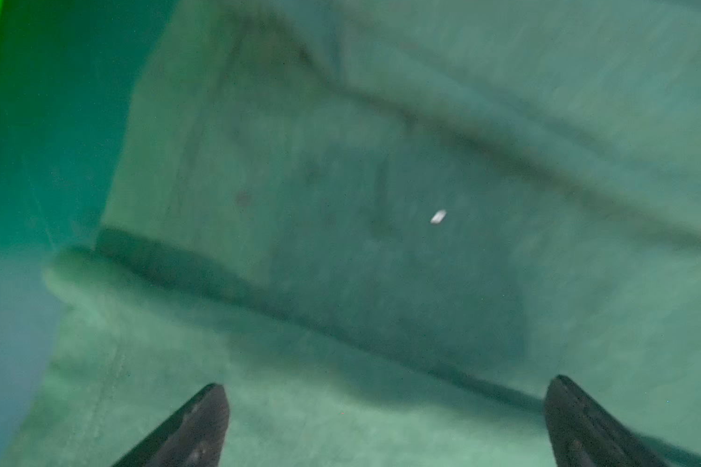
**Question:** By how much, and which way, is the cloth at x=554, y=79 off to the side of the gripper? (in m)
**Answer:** My estimate is 0.056 meters right.

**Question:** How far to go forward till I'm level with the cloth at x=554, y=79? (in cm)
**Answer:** 4.2 centimeters forward.

